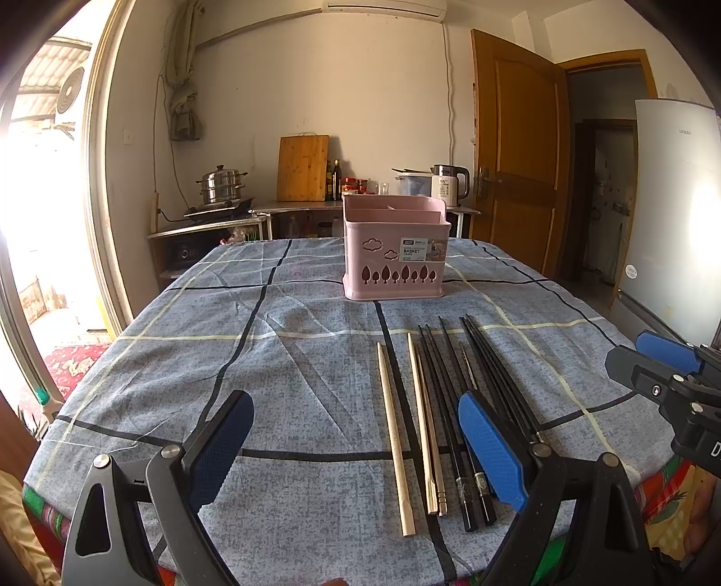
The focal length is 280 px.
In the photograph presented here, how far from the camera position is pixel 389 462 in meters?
0.17

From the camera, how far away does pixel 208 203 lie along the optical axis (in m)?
1.31

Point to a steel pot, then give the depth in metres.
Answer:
[222, 185], 1.283 metres

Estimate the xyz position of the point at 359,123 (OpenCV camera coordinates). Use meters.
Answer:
(0.015, -1.230, 1.468)

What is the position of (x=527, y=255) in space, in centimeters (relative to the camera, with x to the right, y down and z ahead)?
(115.7, -40.7, 159.6)

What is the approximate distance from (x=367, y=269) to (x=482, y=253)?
40.1 centimetres

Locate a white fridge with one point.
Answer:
(676, 203)

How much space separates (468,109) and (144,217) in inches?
85.69

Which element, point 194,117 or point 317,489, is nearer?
point 317,489

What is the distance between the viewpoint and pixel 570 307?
37.0 centimetres

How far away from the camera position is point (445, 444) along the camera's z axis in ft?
0.60

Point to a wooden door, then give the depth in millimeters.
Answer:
(518, 153), 1258 millimeters

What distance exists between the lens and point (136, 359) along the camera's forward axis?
0.25 metres

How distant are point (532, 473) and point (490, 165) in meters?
1.71

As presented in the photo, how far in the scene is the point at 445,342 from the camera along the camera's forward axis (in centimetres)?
30.0

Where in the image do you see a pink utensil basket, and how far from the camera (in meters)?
(394, 250), 0.368 meters

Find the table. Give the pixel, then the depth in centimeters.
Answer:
(271, 361), 26.1 centimeters

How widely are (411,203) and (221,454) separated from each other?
0.44 m

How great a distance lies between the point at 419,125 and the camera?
4.875 feet

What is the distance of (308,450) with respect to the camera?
175 mm

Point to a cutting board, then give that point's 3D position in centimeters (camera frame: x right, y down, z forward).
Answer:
(302, 168), at (-33.8, -91.6, 152.8)

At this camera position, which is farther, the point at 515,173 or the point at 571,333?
the point at 515,173

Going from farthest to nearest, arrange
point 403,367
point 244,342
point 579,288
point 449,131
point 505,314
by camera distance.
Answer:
point 579,288, point 449,131, point 505,314, point 244,342, point 403,367
